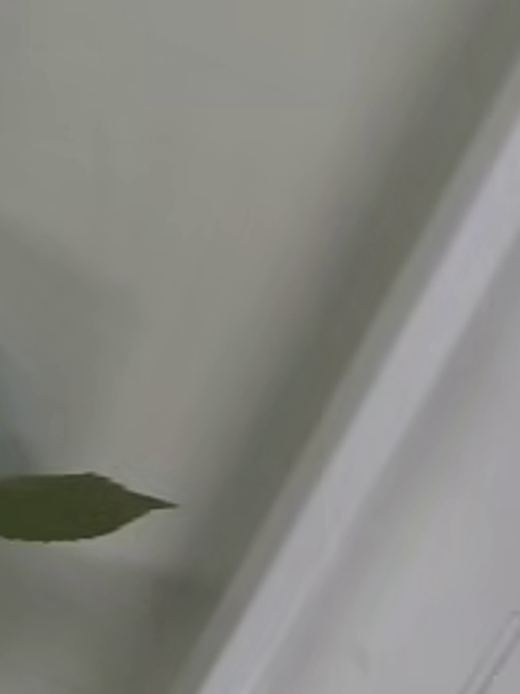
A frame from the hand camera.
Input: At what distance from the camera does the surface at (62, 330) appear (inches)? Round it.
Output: 12 in
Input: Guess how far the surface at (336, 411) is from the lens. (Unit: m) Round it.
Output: 0.27 m
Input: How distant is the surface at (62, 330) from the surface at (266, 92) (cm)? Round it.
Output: 8 cm
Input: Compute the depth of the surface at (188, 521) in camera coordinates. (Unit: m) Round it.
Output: 0.30 m
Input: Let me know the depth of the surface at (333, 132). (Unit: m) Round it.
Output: 0.30 m
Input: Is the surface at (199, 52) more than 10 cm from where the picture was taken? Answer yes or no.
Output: yes
